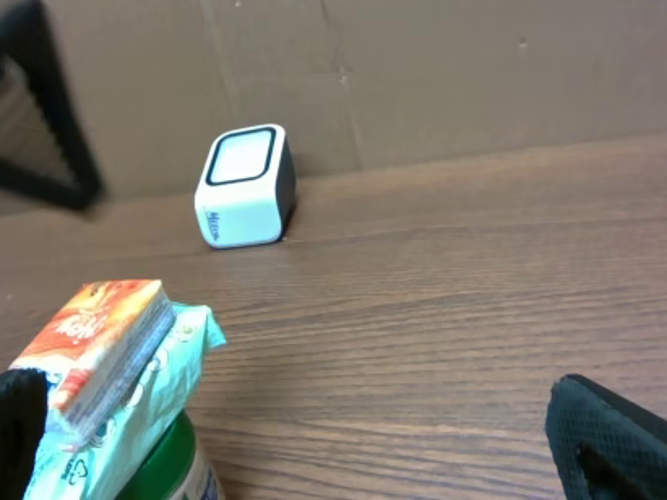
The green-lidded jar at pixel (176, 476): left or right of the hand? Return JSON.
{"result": "left"}
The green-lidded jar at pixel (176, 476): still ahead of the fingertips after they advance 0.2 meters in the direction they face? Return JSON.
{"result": false}
